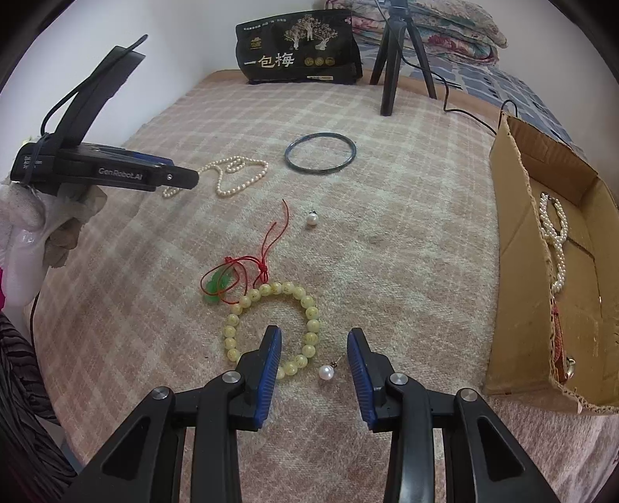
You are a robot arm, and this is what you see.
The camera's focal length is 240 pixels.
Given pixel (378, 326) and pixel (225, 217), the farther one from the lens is pixel (225, 217).
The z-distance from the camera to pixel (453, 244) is 15 cm.
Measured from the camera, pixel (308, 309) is 14 cm away.
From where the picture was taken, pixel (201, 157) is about 25 cm away.
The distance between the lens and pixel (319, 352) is 13 cm.
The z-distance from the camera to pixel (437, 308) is 13 cm.
